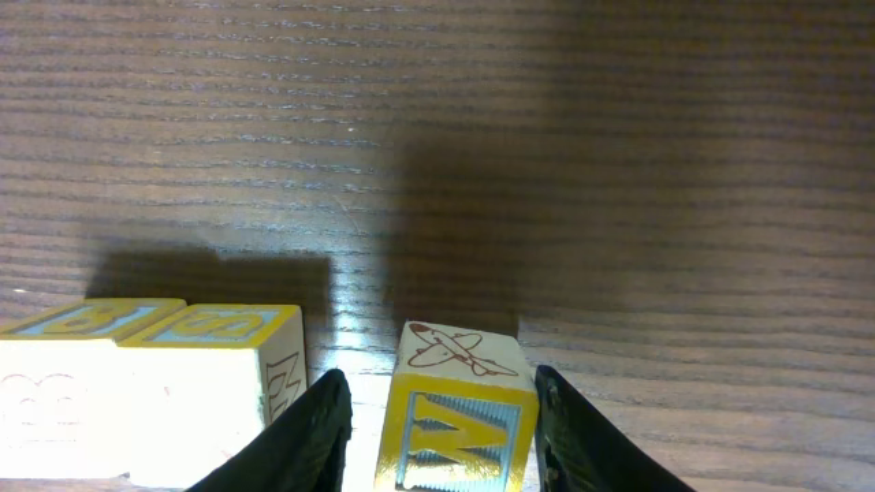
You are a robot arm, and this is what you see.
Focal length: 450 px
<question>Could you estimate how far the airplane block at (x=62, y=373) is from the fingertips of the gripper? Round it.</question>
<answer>I estimate 7 cm.</answer>
